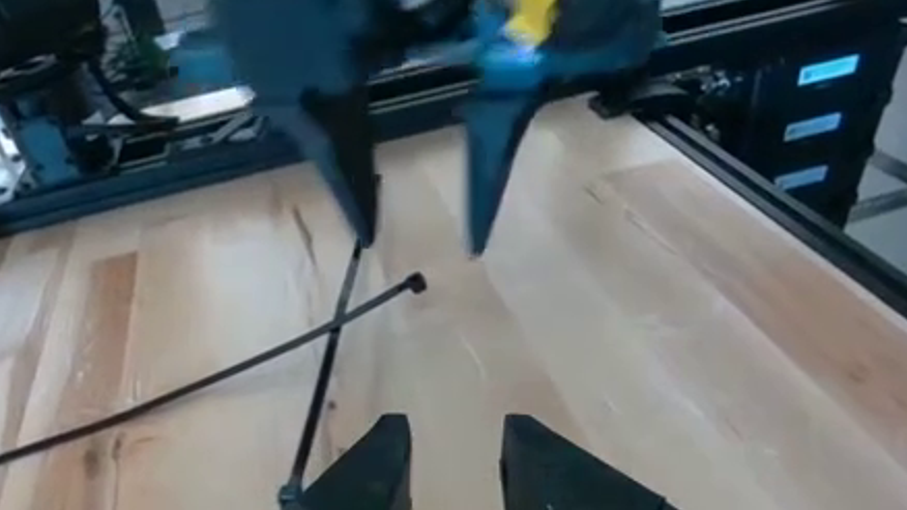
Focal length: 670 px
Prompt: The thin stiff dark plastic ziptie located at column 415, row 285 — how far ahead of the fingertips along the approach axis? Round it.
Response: 9 inches.

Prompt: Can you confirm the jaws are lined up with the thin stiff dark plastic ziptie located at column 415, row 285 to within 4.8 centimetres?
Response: Yes.

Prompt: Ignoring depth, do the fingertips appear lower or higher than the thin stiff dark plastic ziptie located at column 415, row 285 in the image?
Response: Lower.

